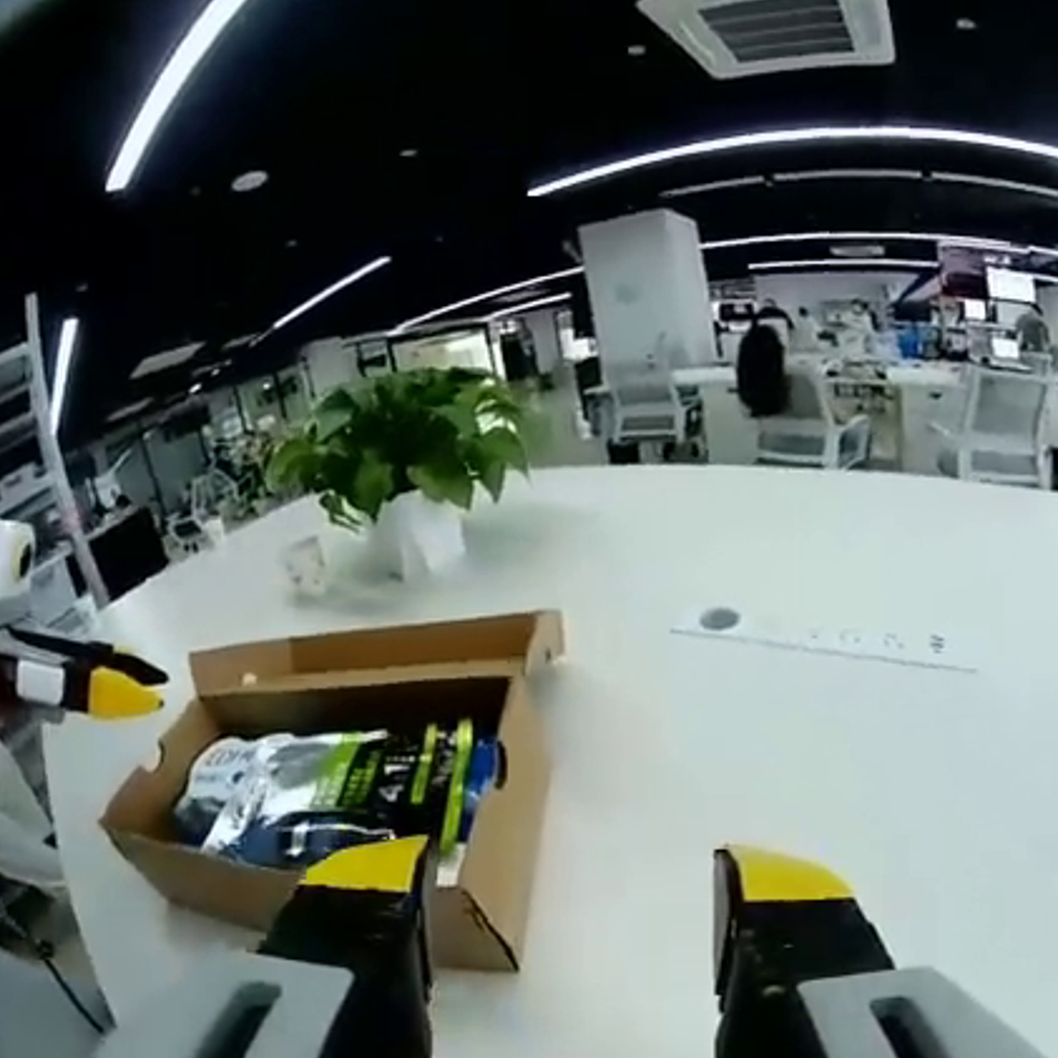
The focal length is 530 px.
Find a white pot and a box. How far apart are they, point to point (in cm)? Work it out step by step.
White pot: pixel (415, 539), depth ≈ 72.2 cm
Box: pixel (483, 689), depth ≈ 32.4 cm
Difference in the image plane ≈ 22.0 cm
Depth difference = 72.2 − 32.4 = 39.8 cm
Straight-line distance = √(difference in the image plane² + depth difference²) = √(22.0² + 39.8²) = 45.5 cm
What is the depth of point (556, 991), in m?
0.211
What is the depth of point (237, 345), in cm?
482.9
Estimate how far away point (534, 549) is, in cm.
76.3
